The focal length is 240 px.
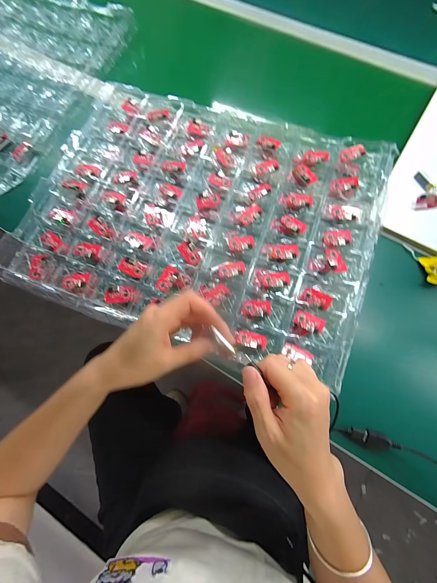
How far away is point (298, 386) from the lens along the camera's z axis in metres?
0.18

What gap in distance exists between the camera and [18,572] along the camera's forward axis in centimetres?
17.0

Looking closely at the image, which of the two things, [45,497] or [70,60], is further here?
[45,497]

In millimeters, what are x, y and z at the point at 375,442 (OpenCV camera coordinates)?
(182, 177, 269)

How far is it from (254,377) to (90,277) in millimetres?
274

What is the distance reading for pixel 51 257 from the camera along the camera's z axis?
34.4 centimetres

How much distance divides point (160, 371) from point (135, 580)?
0.549 feet

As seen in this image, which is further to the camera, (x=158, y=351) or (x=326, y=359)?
(x=326, y=359)

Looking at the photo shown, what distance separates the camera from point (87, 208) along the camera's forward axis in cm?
37.2

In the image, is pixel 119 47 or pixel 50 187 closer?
pixel 50 187

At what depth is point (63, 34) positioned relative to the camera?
0.52 metres

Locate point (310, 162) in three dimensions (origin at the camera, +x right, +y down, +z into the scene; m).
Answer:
(0.143, -0.196, 0.387)

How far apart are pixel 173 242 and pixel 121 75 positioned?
0.43m

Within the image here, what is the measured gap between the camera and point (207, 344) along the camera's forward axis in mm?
221

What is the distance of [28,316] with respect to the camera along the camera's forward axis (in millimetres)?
1268

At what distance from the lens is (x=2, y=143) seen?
431 millimetres

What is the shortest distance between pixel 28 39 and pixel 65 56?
98mm

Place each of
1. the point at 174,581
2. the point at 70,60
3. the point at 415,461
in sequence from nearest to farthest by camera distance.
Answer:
the point at 174,581
the point at 415,461
the point at 70,60

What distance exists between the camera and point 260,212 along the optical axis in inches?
14.26

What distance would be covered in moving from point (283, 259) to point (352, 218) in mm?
112

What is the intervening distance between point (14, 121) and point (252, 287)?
523mm

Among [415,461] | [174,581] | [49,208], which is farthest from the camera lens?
[49,208]

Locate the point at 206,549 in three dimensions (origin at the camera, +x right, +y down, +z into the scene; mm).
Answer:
(-12, 270, 235)
